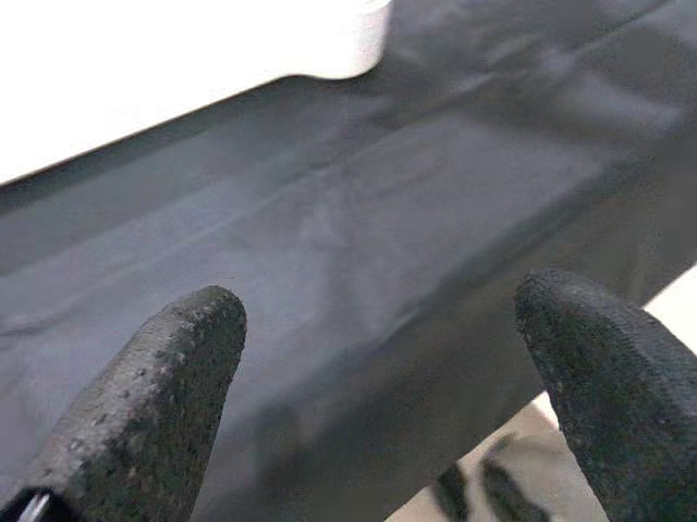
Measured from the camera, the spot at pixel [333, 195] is 0.216 m away.
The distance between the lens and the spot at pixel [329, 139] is 0.235 m.
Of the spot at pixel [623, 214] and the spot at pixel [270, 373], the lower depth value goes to the spot at pixel [270, 373].
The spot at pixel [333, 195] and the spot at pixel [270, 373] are 0.091 m apart.
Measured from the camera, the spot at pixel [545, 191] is 0.219 m away.
